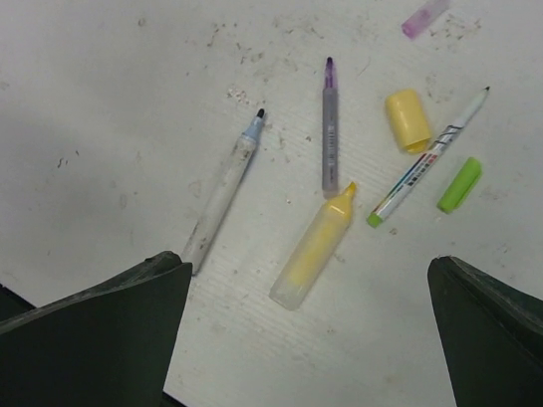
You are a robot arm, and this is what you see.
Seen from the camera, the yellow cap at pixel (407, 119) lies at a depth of 0.299 m.
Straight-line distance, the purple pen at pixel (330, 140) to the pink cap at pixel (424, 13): 0.119 m.
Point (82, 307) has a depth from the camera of 0.095 m.
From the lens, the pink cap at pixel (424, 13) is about 0.312 m away.
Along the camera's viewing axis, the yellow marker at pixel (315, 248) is 0.311 m out.
